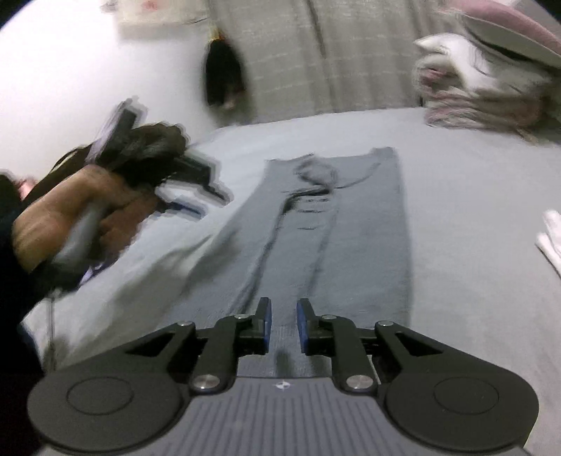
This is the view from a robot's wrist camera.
Q1. For this image, determine the depth of the spot at (245, 299). Report lengths in centimetres.
A1. 25.5 centimeters

Q2. From this vantage point, how far off is the spot at (279, 62)? Report lengths in centimetres.
A2. 221.9 centimeters

Q3. dist the spot at (184, 50) to the spot at (279, 62)? Report lengths in centimetres.
A3. 104.8 centimeters

